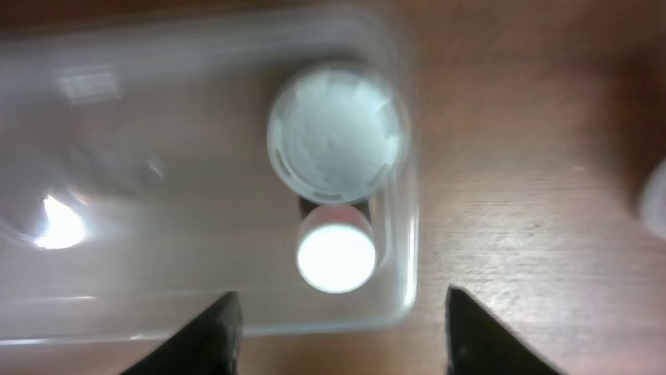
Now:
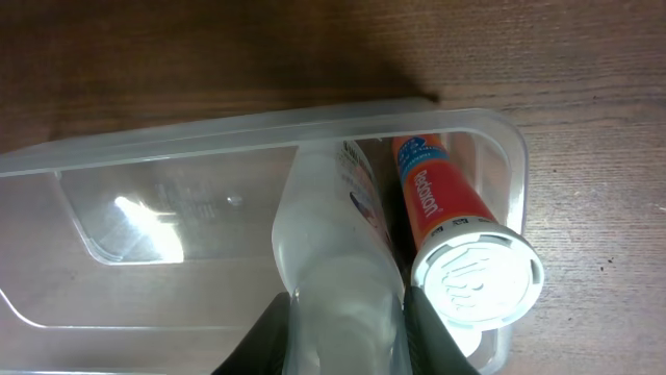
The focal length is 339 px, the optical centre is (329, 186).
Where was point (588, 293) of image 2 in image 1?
[521, 262]
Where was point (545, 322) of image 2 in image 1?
[482, 297]
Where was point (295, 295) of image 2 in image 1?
moved
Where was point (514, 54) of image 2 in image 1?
out of view
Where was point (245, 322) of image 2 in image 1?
[165, 310]
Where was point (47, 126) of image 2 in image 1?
out of view
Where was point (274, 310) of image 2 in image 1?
on the gripper
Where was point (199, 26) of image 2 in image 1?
out of view
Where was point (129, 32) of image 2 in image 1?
out of view
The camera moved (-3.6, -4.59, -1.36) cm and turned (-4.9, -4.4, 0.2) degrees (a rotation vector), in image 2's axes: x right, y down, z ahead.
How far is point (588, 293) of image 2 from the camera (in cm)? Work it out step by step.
Same point in image 1: (521, 262)
Lens distortion: small
Corrected for the turn = (521, 262) rotated by (4.9, 4.4, -0.2) degrees = (554, 234)
Disparity in y = 234 - 293 = -59 px
Pixels from centre = 234 - 186 = 48 px
Depth = (focal length * move down - pixels from centre * move ahead) / disparity = (339 * (-4.59) - 48 * (-1.36)) / (-59) = (-1556.01 - (-65.28)) / (-59) = -1490.73 / (-59) = 25.3 cm
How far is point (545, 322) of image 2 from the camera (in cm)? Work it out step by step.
Same point in image 1: (482, 297)
Lens distortion: small
Corrected for the turn = (482, 297) rotated by (4.9, 4.4, -0.2) degrees = (511, 269)
Disparity in y = 269 - 322 = -53 px
Pixels from centre = 269 - 186 = 83 px
Depth = (focal length * move down - pixels from centre * move ahead) / disparity = (339 * (-4.59) - 83 * (-1.36)) / (-53) = (-1556.01 - (-112.88)) / (-53) = -1443.13 / (-53) = 27.2 cm
